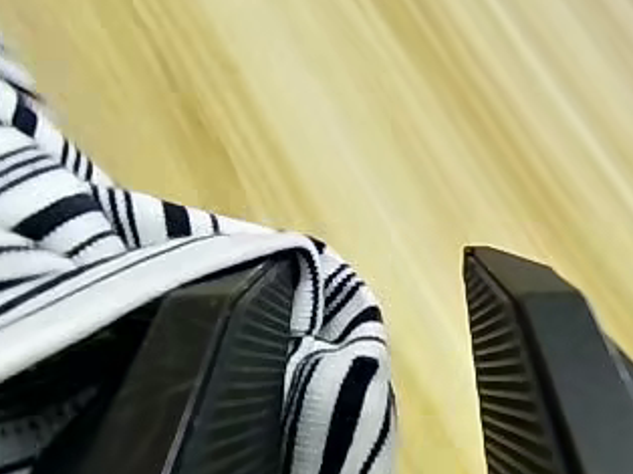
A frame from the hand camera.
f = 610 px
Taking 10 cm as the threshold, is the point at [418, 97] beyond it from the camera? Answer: Yes.
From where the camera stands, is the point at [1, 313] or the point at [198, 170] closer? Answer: point at [1, 313]
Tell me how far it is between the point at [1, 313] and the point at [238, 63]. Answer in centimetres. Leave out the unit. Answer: 14.9
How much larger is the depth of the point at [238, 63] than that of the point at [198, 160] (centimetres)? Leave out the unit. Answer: 3.3
